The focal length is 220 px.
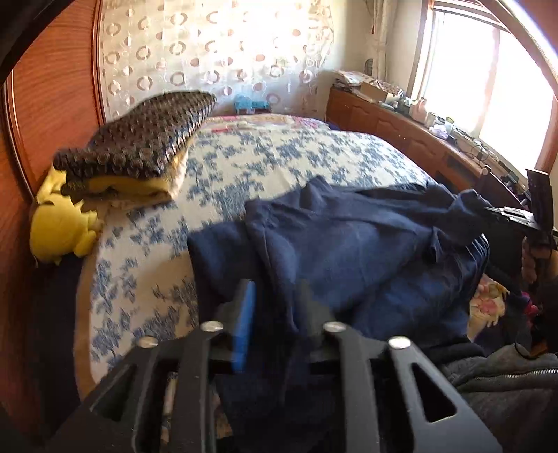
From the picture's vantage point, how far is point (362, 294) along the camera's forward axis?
0.546 feet

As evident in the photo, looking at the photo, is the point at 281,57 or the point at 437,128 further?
the point at 281,57

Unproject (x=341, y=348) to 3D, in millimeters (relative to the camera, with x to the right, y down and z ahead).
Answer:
(23, 38, 62)

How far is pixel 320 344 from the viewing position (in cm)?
6.9

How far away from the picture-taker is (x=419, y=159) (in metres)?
1.203

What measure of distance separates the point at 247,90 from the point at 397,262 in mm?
2092

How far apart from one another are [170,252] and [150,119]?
20.0 centimetres

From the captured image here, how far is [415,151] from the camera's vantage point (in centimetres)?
121.6

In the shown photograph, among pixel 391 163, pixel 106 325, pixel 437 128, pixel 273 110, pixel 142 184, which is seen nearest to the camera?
pixel 106 325

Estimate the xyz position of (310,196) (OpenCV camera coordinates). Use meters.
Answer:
(0.043, -0.047, 0.256)

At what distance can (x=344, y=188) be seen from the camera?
30.3cm

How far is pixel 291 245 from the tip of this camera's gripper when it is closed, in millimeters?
52

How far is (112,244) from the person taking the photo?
0.200m

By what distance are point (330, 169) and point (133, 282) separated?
13.34 inches

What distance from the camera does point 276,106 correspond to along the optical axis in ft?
6.139

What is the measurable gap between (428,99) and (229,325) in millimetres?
2076

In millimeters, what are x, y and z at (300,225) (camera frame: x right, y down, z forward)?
(24, -9, 199)

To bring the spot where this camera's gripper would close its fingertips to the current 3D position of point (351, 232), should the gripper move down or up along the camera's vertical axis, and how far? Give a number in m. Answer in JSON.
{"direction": "up", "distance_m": 0.037}

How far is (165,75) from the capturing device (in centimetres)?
133.5

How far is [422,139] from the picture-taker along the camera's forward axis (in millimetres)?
1128

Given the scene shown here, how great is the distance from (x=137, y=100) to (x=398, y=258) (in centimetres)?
223.3

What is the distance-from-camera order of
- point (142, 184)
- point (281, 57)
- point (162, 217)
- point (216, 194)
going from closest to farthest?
point (142, 184)
point (162, 217)
point (216, 194)
point (281, 57)

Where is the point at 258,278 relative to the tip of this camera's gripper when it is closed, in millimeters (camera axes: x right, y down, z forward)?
(-11, -3, 22)

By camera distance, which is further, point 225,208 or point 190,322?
point 225,208

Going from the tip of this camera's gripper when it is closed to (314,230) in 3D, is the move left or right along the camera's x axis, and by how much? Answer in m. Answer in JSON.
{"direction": "right", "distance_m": 0.037}

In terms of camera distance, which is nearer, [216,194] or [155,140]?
[155,140]

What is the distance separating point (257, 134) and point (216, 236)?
321mm
